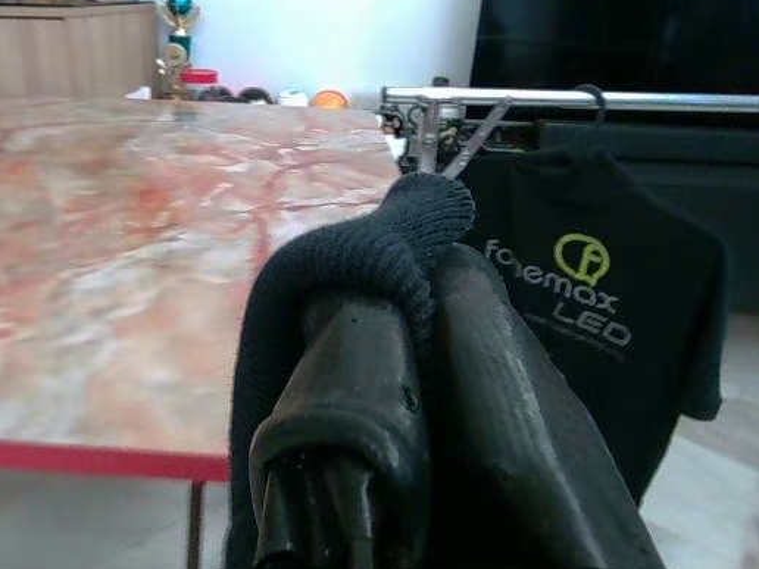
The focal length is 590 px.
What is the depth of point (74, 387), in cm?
29.5
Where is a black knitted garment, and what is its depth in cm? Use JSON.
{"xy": [381, 253], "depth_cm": 7.6}
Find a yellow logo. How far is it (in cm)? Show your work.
Position in the image: (593, 266)
Edge pixels: (558, 240), (607, 273)
Apparent size = √((607 − 558)² + (273 − 240)²) = 59 px
Actual size ≈ 7.3 cm
Depth = focal length × actual size / apparent size = 590 × 7.3 / 59 = 73.0 cm
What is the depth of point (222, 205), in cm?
54.8
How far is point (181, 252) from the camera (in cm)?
44.9
